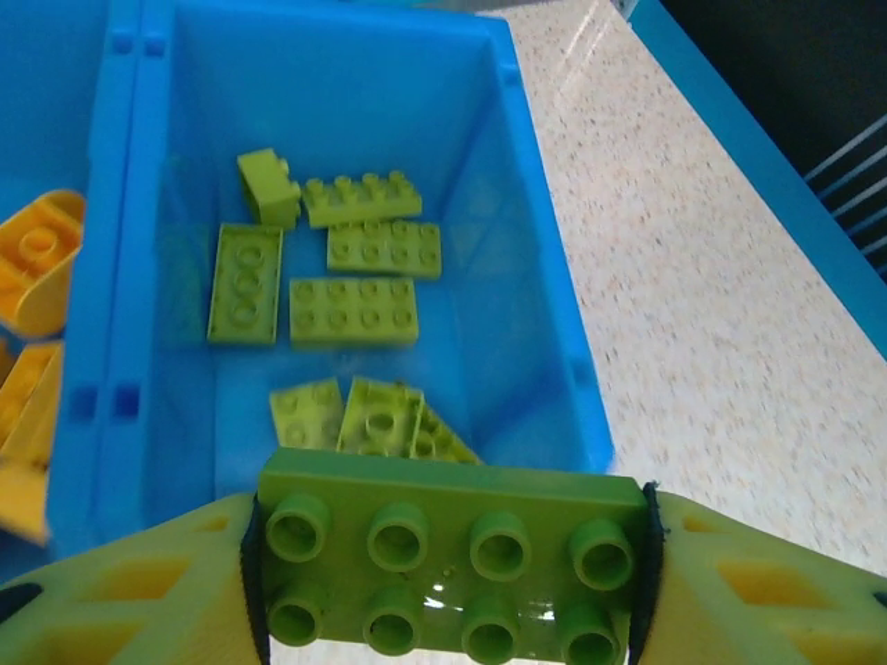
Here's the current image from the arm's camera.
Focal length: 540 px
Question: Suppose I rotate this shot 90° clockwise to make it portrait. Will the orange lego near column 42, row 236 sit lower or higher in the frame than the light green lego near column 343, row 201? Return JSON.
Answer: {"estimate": "higher"}

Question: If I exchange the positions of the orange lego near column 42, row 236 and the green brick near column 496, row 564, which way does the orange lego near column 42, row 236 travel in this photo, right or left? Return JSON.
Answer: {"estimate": "right"}

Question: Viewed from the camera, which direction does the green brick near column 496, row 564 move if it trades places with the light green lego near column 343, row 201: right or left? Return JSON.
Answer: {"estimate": "left"}

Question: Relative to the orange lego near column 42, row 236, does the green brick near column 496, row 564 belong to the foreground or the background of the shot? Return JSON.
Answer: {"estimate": "the foreground"}

